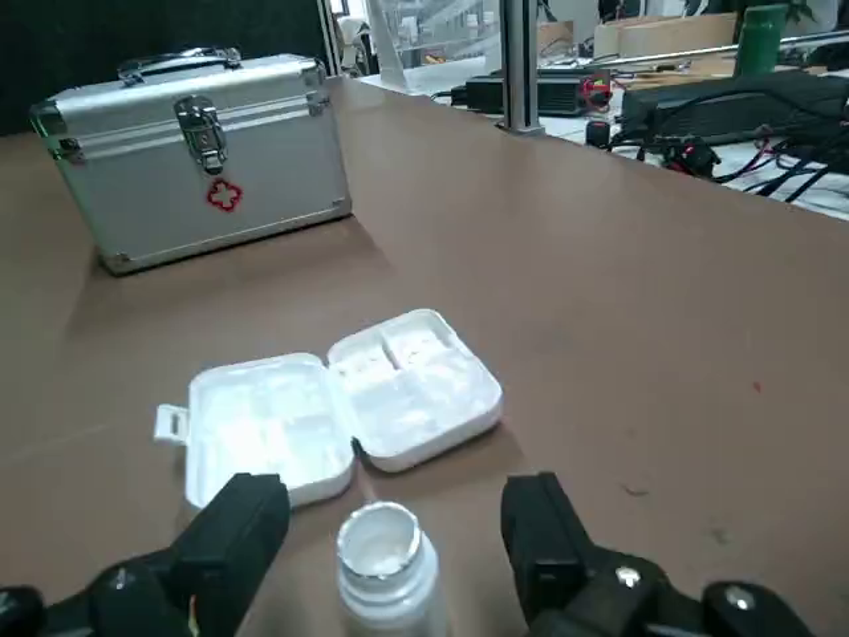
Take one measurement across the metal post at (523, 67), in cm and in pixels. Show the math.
True size ≈ 5.0 cm
Opposite edges: (502, 67), (536, 67)
Size in the image = 536 - 502 = 34 px
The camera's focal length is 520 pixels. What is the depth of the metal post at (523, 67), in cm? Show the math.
Depth = focal length * true size / size in the image = 520 * 5.0 / 34 = 76.5 cm
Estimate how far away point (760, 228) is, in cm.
42.6
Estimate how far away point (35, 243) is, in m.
0.620
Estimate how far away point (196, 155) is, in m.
0.467
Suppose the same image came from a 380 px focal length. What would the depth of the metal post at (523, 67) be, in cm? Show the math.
Depth = focal length * true size / size in the image = 380 * 5.0 / 34 = 55.9 cm
